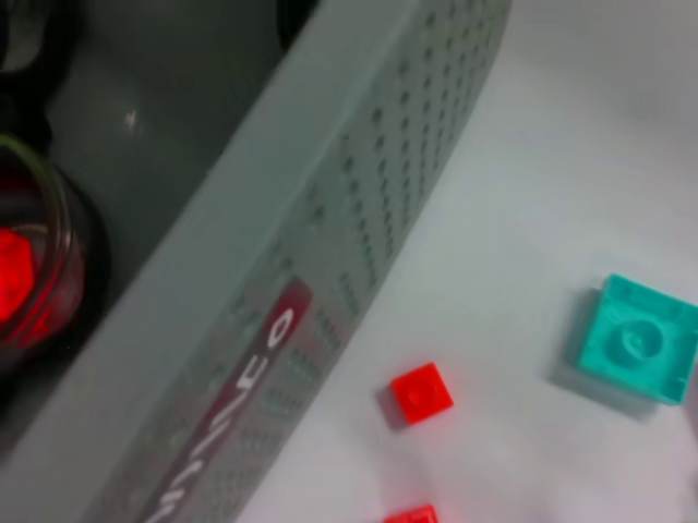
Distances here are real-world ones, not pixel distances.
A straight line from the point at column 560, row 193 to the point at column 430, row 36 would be 12.3cm long.
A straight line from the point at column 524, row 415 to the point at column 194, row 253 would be 16.8cm long.
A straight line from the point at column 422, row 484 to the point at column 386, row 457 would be 1.4cm long.
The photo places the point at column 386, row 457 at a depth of 21.4cm.
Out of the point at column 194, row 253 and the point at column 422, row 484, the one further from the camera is the point at column 422, row 484.
